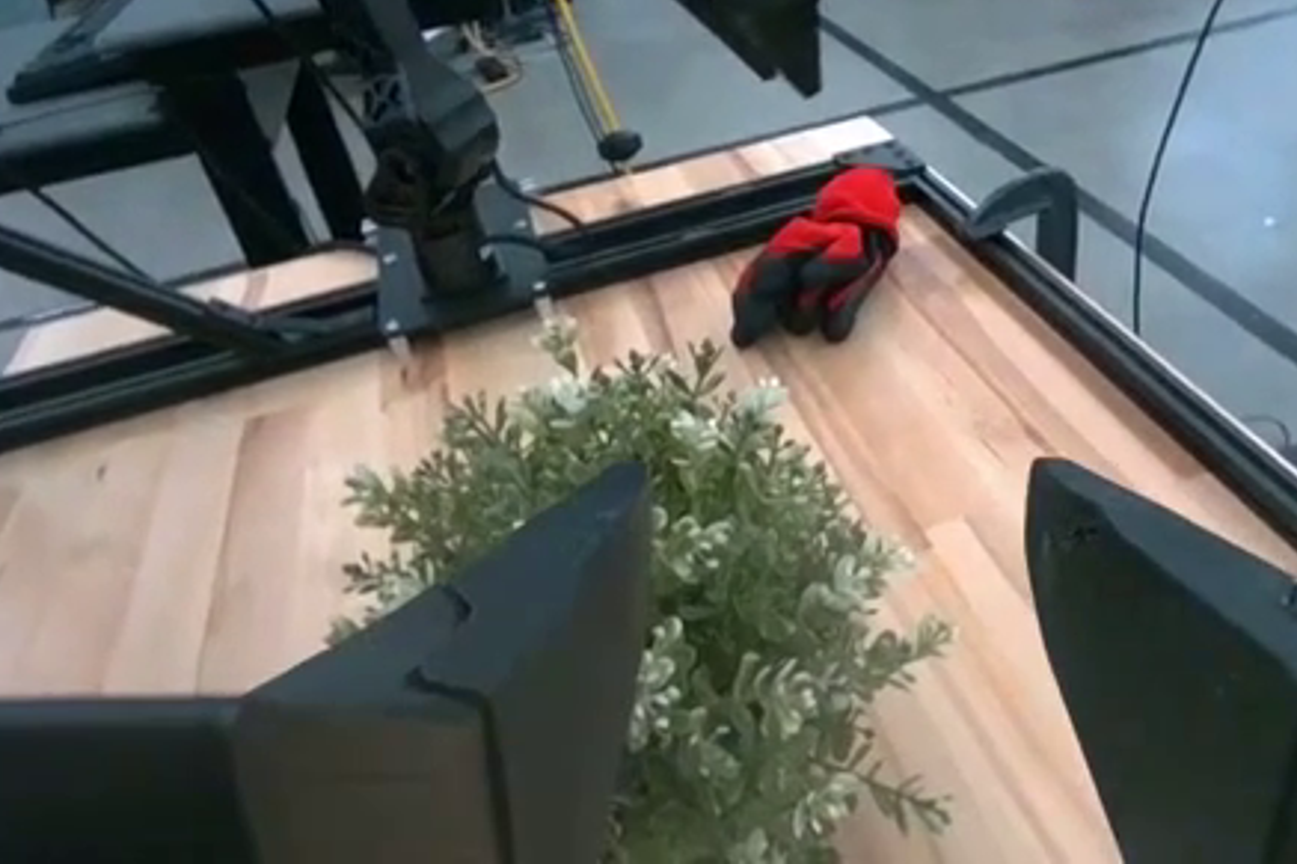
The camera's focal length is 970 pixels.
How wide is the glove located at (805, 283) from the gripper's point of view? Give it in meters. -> 0.073 m wide.
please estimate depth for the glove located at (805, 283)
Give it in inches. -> Roughly 24.8 in from the viewpoint.
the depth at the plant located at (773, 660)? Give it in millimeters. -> 262 mm or so.
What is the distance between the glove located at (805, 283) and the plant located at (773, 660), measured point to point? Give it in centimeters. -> 38.8 cm or so.
